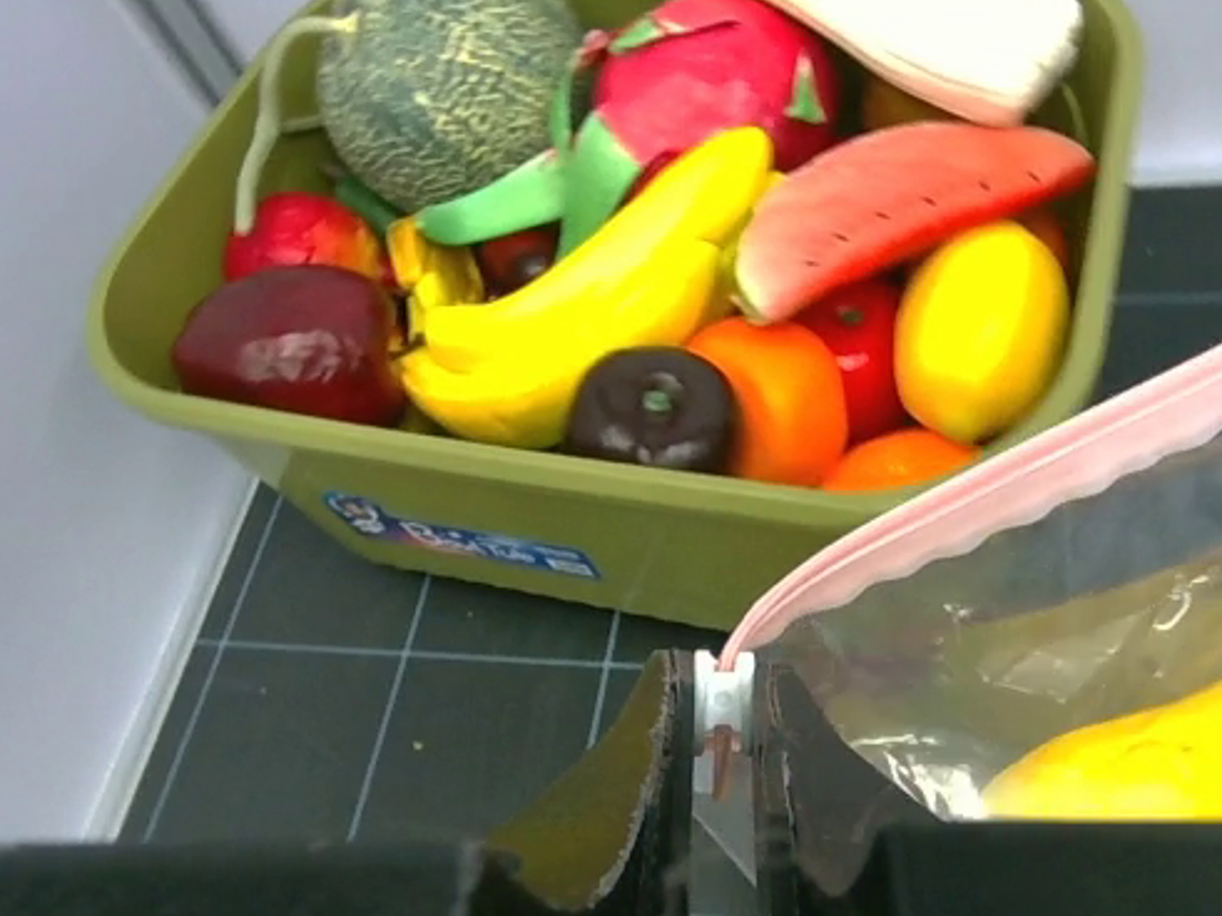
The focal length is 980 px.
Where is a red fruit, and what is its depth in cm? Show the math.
Position in the image: (287, 339)
Endpoints: (188, 317), (389, 352)
Apparent size = √((389 − 188)² + (352 − 317)²) = 204 px
Physical size ≈ 7.5 cm
Distance from the camera = focal length × physical size ÷ apparent size = 980 × 7.5 ÷ 204 = 36.0 cm
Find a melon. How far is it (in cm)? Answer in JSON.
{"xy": [889, 192], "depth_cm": 36.6}
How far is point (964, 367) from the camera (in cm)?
35.3
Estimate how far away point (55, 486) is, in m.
0.470
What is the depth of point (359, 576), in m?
0.500
